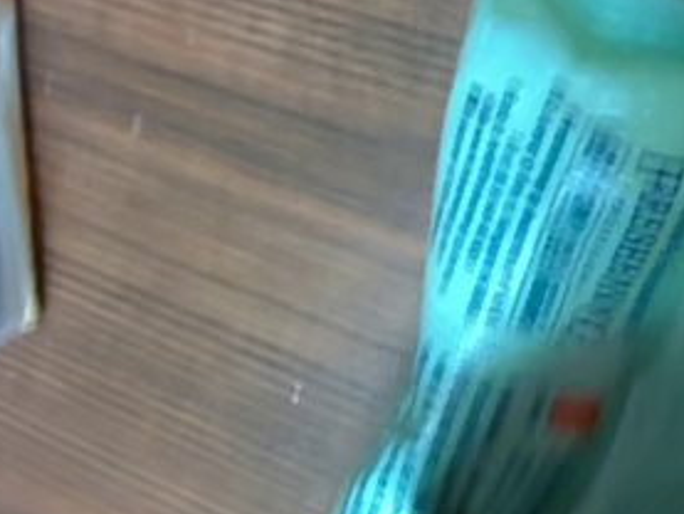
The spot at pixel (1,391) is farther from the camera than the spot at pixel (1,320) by 23 mm.
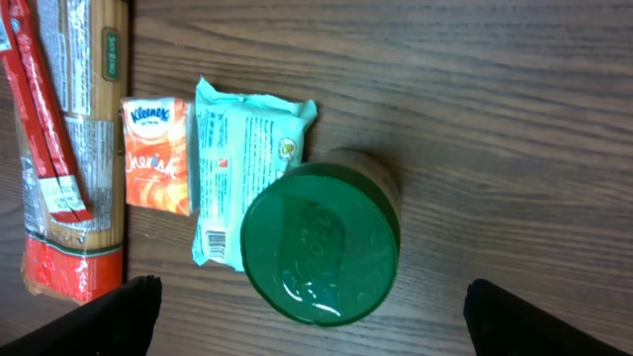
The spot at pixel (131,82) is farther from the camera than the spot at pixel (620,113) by 70 mm.
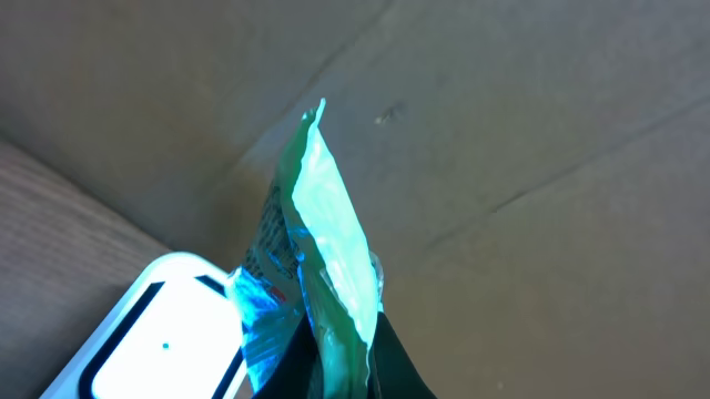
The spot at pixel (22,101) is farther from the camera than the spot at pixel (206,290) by 45 mm.
